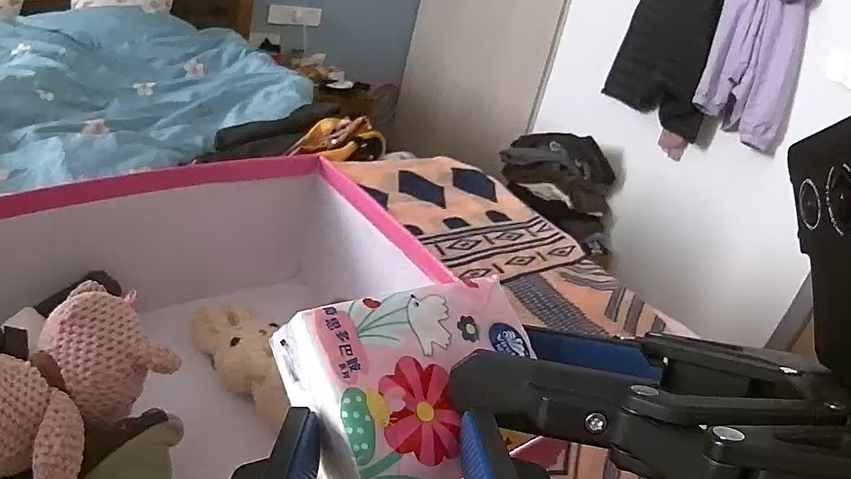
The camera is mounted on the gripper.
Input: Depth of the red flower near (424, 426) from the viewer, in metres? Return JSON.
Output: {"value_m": 0.121}
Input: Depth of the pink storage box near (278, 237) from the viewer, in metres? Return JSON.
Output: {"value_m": 0.344}
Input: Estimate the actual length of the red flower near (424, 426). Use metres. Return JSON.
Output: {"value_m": 0.027}
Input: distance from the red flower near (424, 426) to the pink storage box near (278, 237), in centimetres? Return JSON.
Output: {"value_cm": 25.0}
